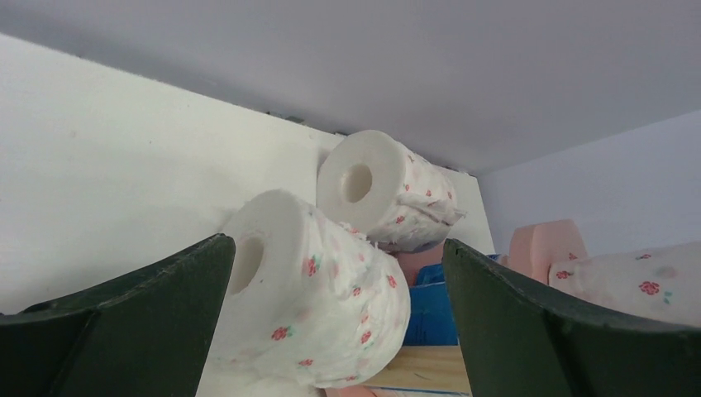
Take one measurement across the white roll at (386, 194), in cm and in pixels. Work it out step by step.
True size ≈ 15.4 cm
Edge pixels: (328, 157), (447, 233)
Apparent size = √((447 - 328)² + (233 - 157)²) = 141 px
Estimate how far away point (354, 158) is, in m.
0.359
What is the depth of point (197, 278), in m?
0.115
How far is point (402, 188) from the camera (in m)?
0.315
